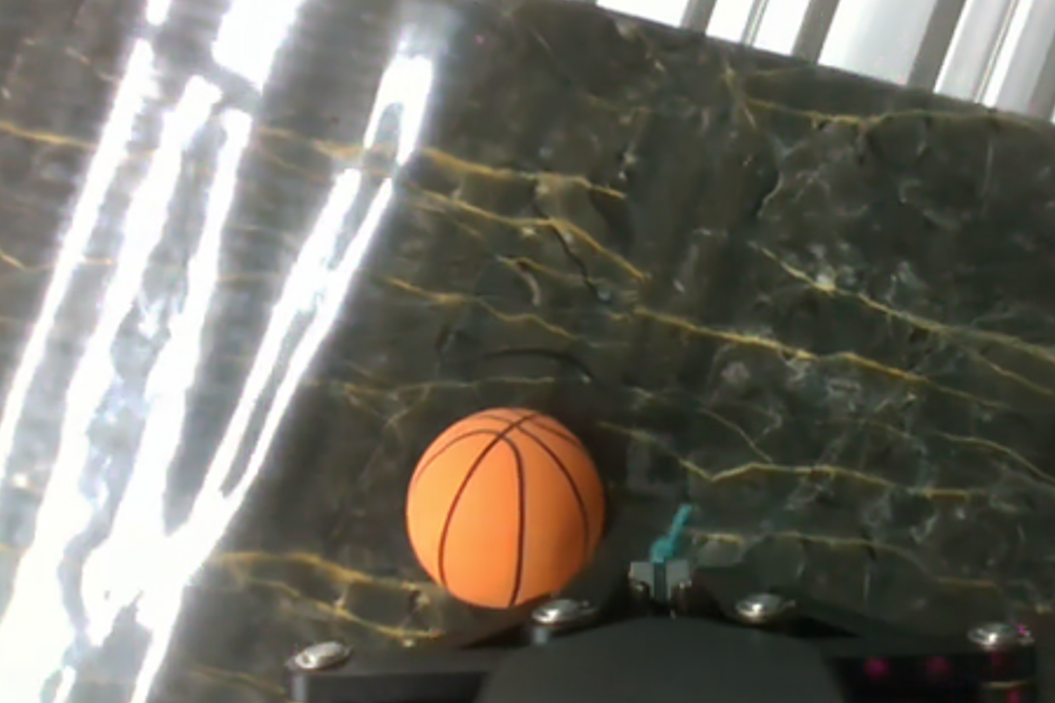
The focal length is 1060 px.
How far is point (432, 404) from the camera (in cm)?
36.7
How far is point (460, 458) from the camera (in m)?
0.311
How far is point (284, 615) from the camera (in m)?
0.369
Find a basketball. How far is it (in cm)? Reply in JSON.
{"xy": [502, 490], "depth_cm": 30.6}
